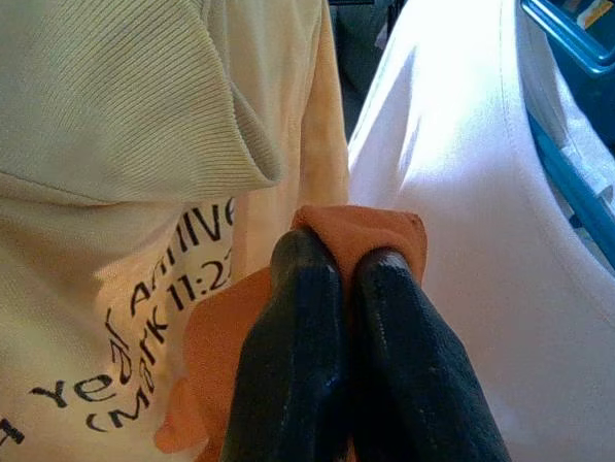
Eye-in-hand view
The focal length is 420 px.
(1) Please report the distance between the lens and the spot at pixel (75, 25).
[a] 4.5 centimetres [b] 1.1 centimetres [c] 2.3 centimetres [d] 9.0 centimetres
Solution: d
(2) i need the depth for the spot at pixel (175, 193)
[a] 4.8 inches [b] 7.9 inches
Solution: a
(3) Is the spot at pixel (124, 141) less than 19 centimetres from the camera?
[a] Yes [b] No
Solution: a
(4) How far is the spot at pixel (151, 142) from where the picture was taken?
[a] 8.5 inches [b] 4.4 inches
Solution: b
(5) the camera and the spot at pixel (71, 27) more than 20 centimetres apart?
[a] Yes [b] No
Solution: b
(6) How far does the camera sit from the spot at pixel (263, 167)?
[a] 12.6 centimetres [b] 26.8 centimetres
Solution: a
